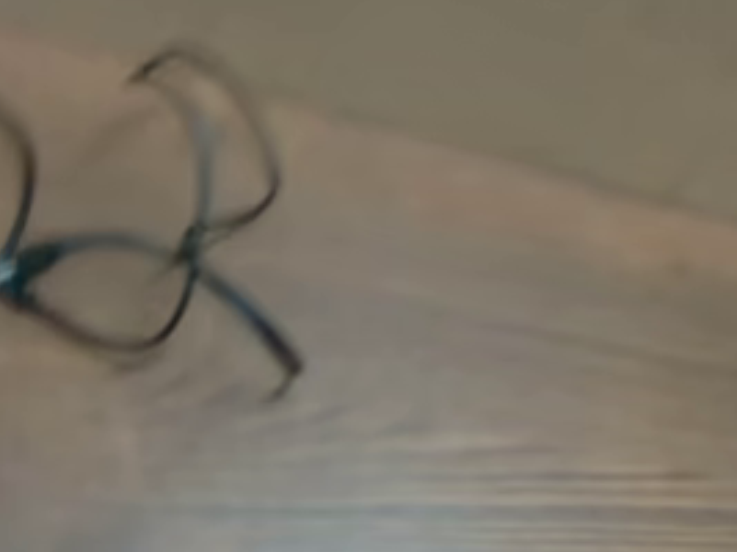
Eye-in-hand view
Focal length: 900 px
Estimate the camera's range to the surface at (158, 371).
~20.2 in
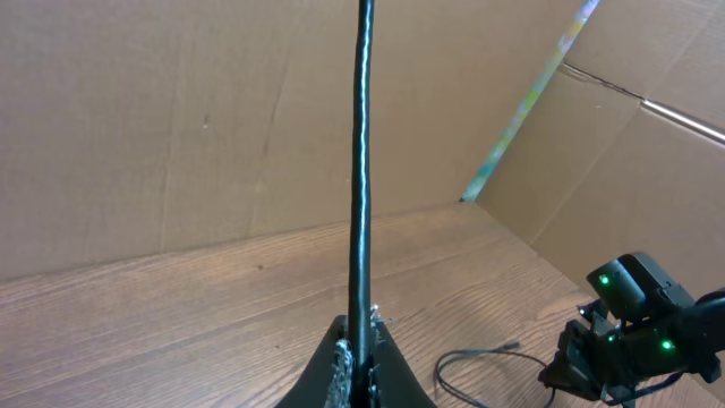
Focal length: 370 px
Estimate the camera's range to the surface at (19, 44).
~13.7 in
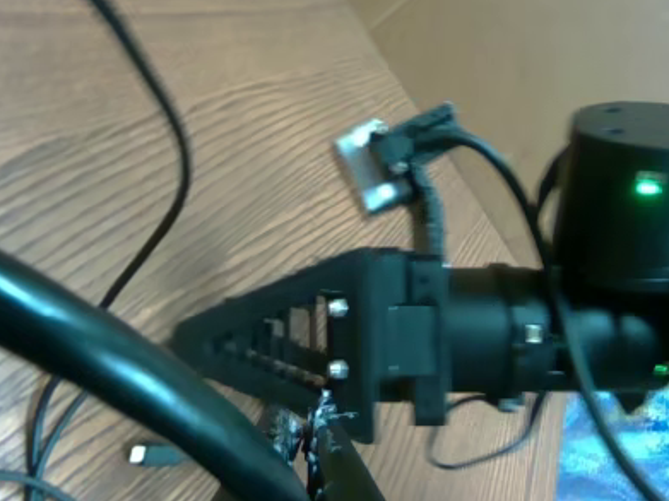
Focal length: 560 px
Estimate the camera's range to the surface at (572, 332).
~9.0 in
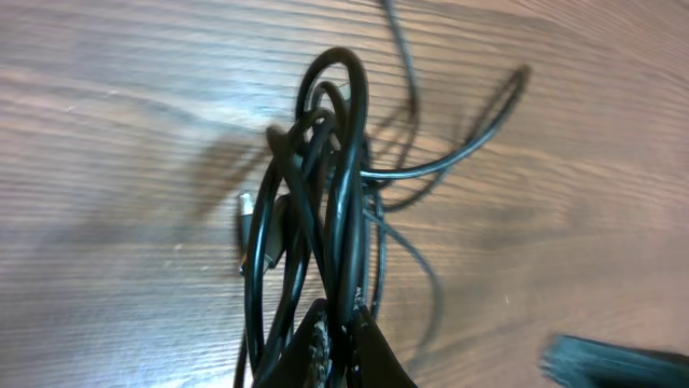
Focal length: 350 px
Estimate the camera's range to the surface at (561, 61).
~13.1 in
